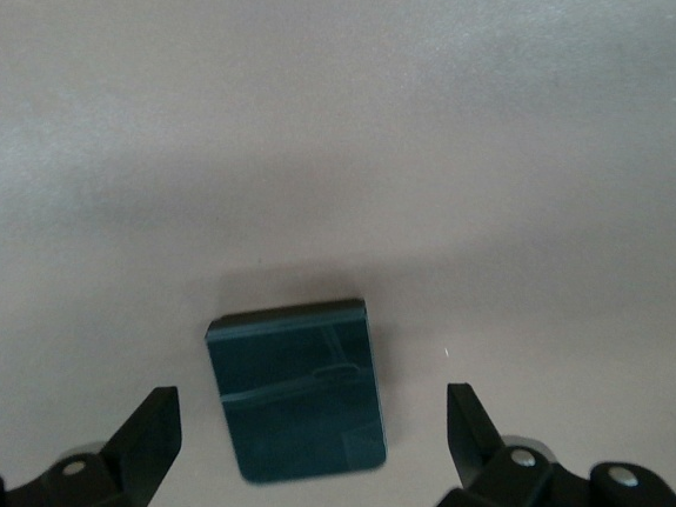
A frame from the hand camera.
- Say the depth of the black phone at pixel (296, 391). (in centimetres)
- 20.1 centimetres
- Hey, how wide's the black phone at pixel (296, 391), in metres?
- 0.069 metres
